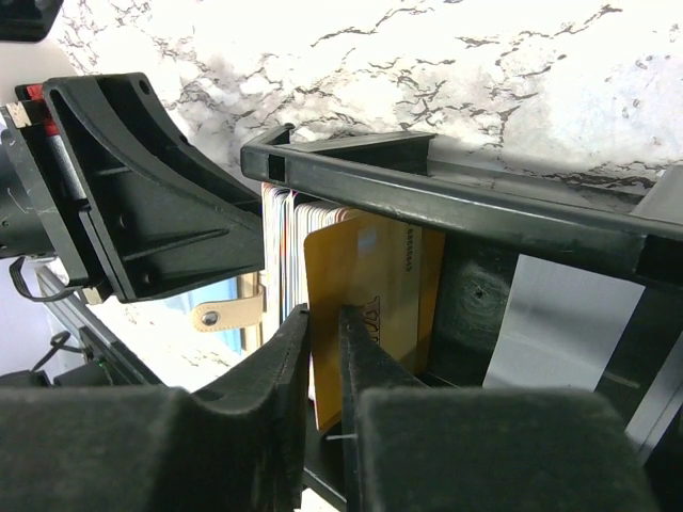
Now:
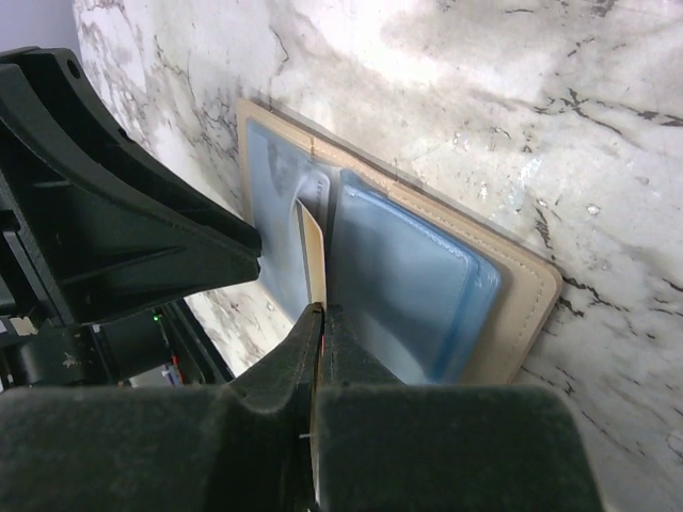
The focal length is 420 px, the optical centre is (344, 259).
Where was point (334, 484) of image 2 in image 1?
on the gripper
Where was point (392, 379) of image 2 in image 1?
on the gripper
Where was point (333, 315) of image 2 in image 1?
on the gripper
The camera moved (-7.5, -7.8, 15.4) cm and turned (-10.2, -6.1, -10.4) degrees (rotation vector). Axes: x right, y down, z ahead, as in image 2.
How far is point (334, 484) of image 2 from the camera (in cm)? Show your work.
In image 1: it moves with the camera, so can't triangulate
Depth by eye: about 2.9 cm
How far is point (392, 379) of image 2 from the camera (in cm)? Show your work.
In image 1: it moves with the camera, so can't triangulate
Depth by eye: about 8.2 cm
